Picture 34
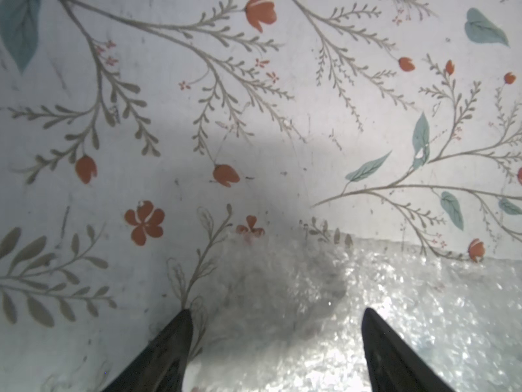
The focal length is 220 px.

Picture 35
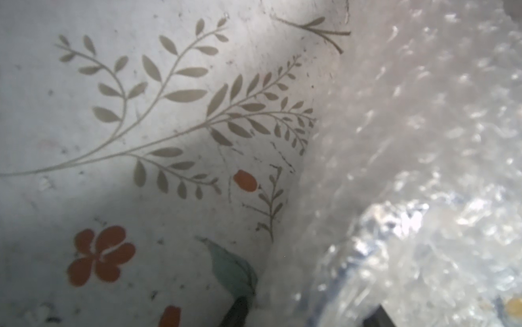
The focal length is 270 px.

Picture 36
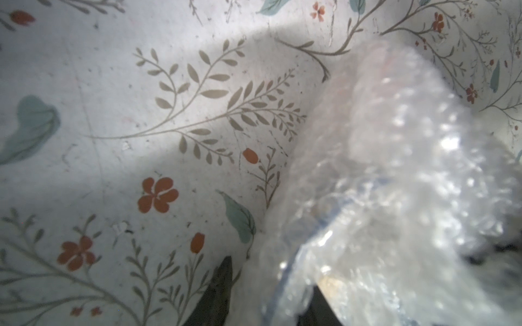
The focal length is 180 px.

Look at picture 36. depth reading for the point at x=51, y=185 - 7cm
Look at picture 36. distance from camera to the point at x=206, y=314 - 6cm
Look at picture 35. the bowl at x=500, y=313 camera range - 9cm
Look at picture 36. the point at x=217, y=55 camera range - 9cm
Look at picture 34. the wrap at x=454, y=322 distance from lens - 11cm
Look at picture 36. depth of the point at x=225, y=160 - 9cm
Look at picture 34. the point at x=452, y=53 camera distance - 12cm
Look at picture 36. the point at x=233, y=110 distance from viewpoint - 10cm
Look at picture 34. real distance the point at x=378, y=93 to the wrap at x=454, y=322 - 13cm
